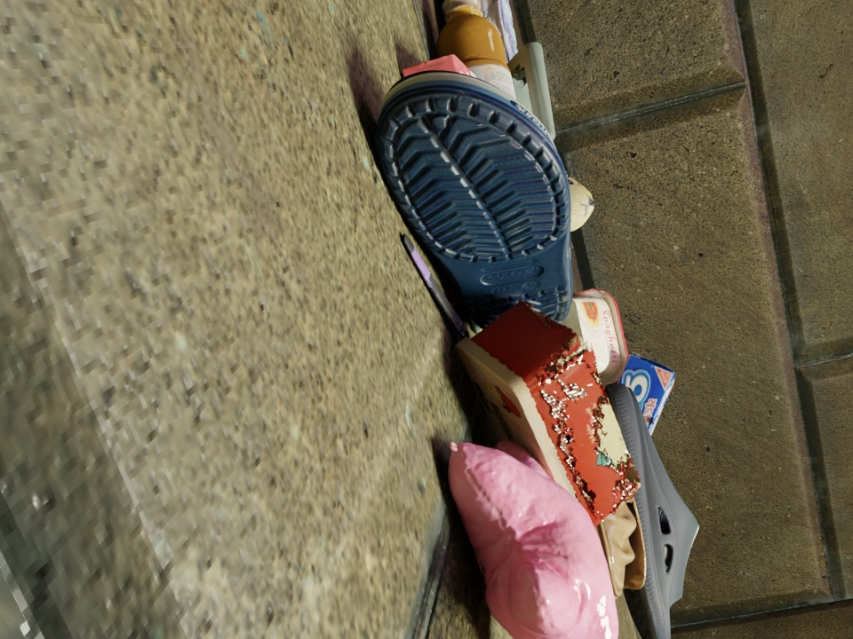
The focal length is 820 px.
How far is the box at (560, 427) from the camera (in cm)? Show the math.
Endpoints: (501, 316), (624, 502)
Physical span ≈ 16.3 cm
Span in pixels = sqrt((624 - 501)^2 + (502 - 316)^2) = 223 px
Depth = focal length * physical span / span in pixels = 820 * 16.3 / 223 = 59.9 cm
